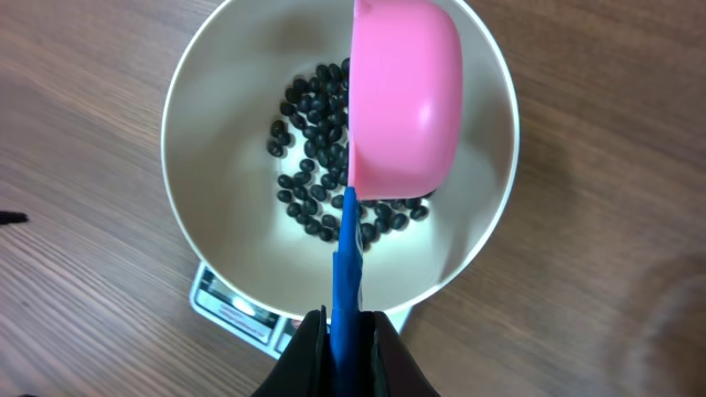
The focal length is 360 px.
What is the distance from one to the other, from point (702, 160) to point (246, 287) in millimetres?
281

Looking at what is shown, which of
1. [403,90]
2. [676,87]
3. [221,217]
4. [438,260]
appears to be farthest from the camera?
[676,87]

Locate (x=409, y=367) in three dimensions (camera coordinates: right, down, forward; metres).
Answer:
(0.011, 0.031, 0.064)

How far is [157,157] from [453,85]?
0.891 ft

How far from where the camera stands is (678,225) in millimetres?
223

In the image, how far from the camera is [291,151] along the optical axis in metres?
0.23

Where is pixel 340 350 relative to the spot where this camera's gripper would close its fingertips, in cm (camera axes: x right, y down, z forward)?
(-0.2, -0.3, -1.9)

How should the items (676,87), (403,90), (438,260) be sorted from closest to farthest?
(403,90) < (438,260) < (676,87)

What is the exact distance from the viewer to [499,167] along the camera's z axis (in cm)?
15.7

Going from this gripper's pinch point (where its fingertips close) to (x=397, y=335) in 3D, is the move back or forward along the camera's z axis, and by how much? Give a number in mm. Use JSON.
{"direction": "back", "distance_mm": 18}

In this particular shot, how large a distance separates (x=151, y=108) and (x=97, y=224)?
0.11m

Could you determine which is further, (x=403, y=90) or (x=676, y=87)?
(x=676, y=87)

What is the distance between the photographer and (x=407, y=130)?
10.7 centimetres

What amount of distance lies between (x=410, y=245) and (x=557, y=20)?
0.18 metres

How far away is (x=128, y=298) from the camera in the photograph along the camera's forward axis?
1.003 feet

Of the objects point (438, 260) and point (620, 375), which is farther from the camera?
point (620, 375)

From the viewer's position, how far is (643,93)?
0.23 m

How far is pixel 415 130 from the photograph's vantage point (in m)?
0.11

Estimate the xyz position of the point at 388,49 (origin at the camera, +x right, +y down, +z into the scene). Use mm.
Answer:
(12, -44, 107)

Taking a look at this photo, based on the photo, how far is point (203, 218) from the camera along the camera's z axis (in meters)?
0.19

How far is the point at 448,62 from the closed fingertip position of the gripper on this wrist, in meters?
0.08

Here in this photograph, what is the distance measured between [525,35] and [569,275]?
0.16 meters

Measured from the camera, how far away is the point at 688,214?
0.22 m

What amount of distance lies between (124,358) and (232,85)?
0.864 ft

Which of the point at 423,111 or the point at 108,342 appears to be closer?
the point at 423,111

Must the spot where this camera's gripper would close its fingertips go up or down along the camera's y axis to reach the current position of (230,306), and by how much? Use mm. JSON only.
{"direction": "down", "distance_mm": 46}

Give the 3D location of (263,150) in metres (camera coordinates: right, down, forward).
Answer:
(-0.056, -0.031, 0.231)
